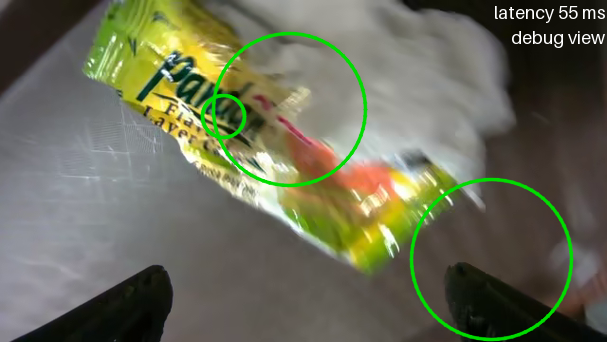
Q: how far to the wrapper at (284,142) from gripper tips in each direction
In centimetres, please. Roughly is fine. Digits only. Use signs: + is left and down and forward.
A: 1, -3, 3
